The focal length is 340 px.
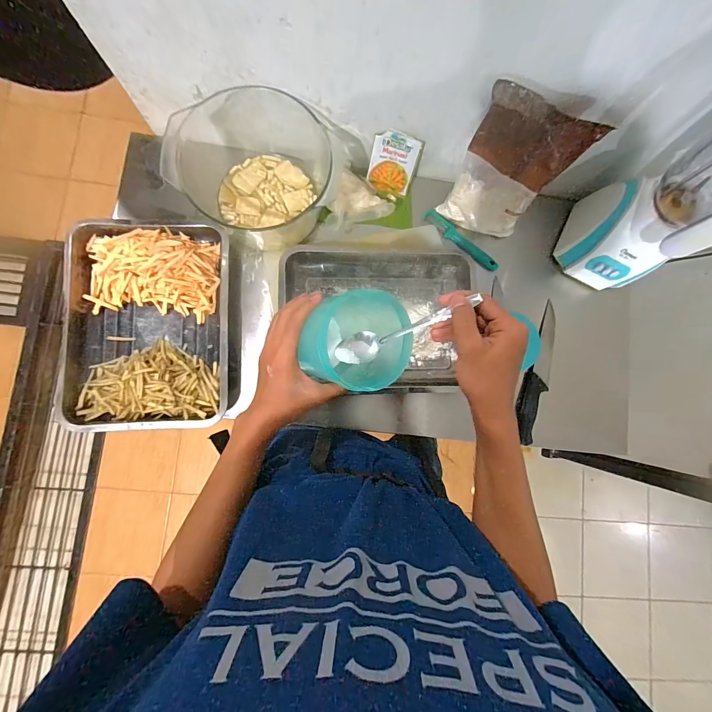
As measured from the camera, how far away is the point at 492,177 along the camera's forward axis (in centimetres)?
55.9

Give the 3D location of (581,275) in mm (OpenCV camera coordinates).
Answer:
(429, -154, 638)

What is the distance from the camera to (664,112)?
468 millimetres

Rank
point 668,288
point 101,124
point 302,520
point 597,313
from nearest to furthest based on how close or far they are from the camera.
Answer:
point 302,520 → point 597,313 → point 668,288 → point 101,124

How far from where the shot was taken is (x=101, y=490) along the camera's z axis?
1246mm

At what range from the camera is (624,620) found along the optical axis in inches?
55.71

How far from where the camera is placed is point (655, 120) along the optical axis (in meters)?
0.483

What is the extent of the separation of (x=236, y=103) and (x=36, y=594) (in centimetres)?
172.0

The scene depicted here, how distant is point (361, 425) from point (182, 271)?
509mm

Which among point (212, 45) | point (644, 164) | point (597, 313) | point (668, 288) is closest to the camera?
point (212, 45)

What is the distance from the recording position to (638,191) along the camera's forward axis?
513 millimetres

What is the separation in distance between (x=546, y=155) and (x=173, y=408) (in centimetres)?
68.6

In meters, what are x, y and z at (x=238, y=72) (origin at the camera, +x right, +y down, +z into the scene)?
(-0.167, -0.404, 0.480)

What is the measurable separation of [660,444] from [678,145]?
76.9cm

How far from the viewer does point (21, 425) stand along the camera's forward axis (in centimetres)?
124.5

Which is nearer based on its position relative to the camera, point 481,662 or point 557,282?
point 481,662

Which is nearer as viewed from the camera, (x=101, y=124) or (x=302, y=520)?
(x=302, y=520)

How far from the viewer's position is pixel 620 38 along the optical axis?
0.383 metres

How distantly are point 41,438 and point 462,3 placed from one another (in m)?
1.709

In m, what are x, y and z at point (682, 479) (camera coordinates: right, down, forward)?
(0.842, 0.319, 0.872)

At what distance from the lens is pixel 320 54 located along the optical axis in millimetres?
445

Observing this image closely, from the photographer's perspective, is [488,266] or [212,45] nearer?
[212,45]

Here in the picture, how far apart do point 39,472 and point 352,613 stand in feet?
5.233
